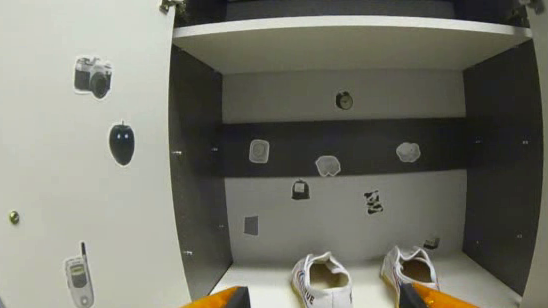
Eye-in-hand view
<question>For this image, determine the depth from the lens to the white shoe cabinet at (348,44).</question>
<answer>From where the picture was taken, the white shoe cabinet at (348,44) is about 43.4 centimeters away.</answer>
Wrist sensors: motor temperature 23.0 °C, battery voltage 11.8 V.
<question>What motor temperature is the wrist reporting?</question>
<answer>The motor temperature is 23.0 °C.</answer>
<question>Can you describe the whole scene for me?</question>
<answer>An open cabinet with a pale back, dark side panels and a white upper shelf fills most of the view, and a pair of white shoes sits at the bottom. Stickers, including a camera, a dark apple and a mobile phone, decorate the open door on the left, and more small stickers are scattered across the back panel. Orange tips of what looks like a gripper show at the bottom edge.</answer>
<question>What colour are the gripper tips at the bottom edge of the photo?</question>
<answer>Orange.</answer>
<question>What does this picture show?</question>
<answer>It shows the inside of an open, sticker-decorated cabinet with a pair of white shoes at the bottom.</answer>
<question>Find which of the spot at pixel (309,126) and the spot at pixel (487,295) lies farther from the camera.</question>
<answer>Depth comparison of the spot at pixel (309,126) and the spot at pixel (487,295): the farther is the spot at pixel (309,126).</answer>
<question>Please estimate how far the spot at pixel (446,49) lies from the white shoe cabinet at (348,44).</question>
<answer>The distance separating the spot at pixel (446,49) and the white shoe cabinet at (348,44) is roughly 16.1 centimeters.</answer>
